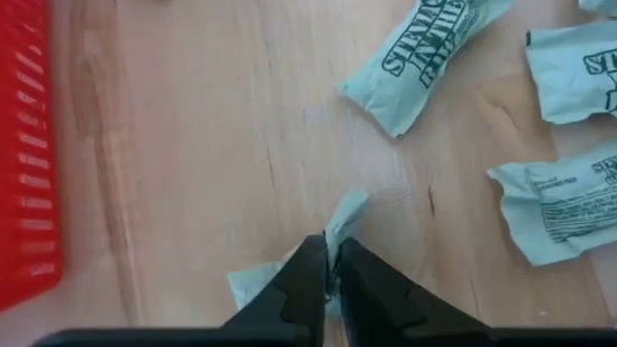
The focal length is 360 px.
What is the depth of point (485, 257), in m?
0.104
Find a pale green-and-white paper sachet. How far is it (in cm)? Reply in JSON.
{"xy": [577, 201], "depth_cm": 9.8}
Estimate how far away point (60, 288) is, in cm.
12.5
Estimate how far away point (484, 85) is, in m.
0.109
